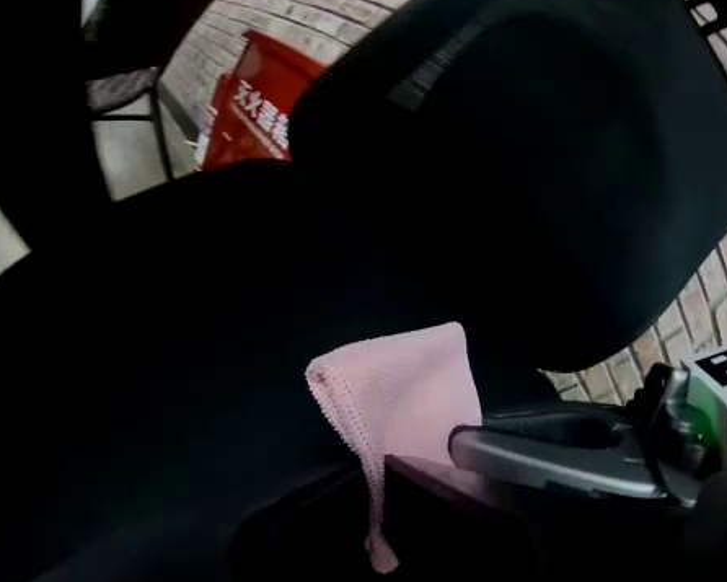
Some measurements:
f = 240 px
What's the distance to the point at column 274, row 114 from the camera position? Roughly 38.5 centimeters.
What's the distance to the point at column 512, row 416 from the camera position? Roughly 11.9 centimeters.
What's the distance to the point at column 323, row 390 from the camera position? Roughly 8.9 centimeters.
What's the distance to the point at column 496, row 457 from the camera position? Roughly 9.0 centimeters.
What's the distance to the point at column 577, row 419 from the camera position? Roughly 10.2 centimeters.
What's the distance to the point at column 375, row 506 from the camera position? Roughly 8.0 centimeters.
